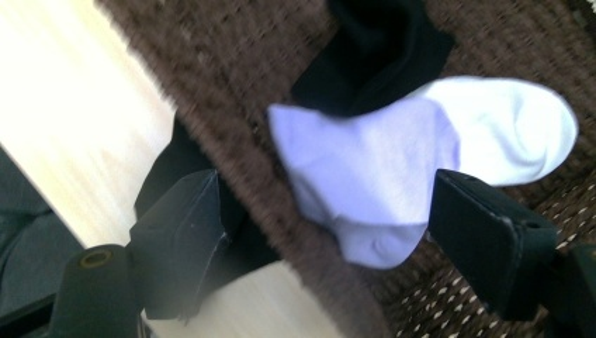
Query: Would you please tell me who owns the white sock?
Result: I'm afraid I can't tell from the photo who owns the white sock.
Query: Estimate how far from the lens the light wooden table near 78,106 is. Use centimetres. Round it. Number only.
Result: 26
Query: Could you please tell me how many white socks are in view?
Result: One white sock.
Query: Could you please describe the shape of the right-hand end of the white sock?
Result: The right-hand end of the white sock is rounded.
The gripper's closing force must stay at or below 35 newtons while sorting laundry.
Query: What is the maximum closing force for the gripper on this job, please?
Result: 35 newtons.
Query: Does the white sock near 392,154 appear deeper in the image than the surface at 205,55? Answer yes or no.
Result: no
